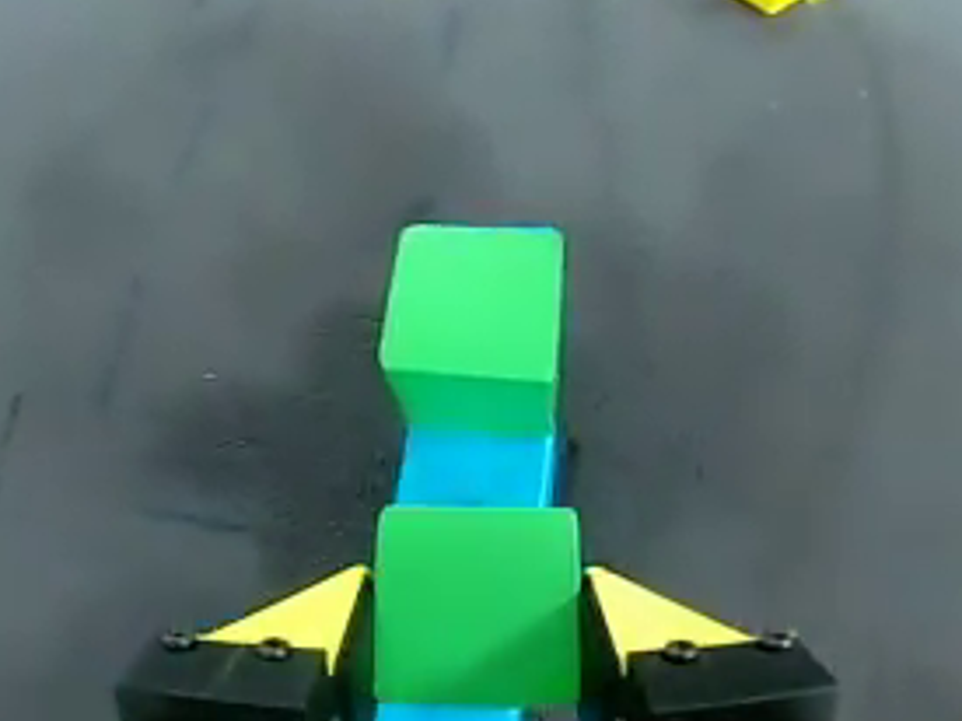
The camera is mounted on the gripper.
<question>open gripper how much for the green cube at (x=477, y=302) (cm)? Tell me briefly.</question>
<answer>Approximately 3 cm.</answer>
